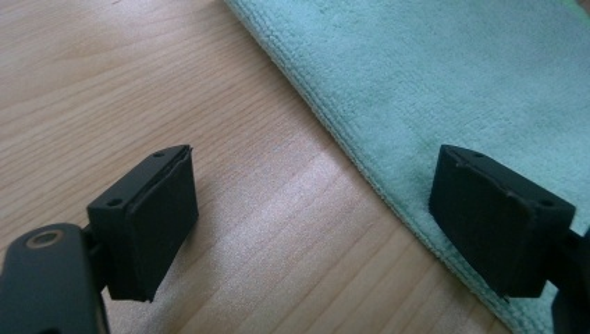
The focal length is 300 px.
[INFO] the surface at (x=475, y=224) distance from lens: 74 mm
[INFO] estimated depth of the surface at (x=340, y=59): 109 mm
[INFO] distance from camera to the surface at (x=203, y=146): 112 mm
